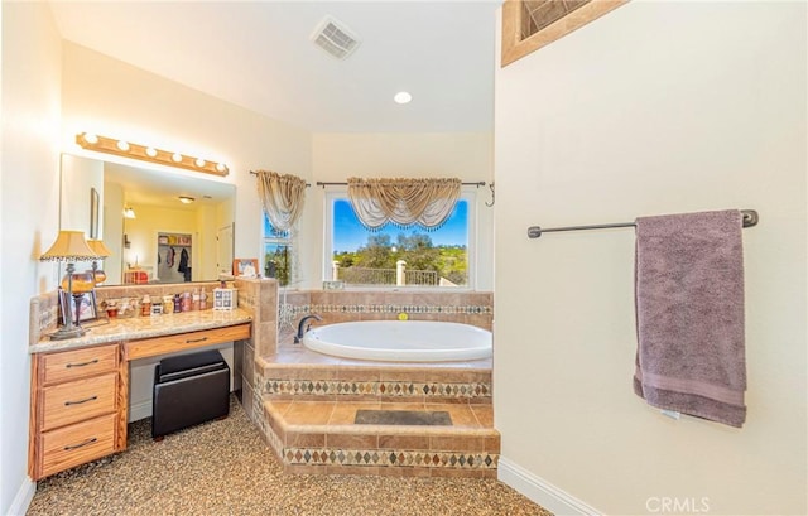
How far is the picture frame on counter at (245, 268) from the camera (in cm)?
281.1
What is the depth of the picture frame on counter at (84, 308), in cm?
196.8
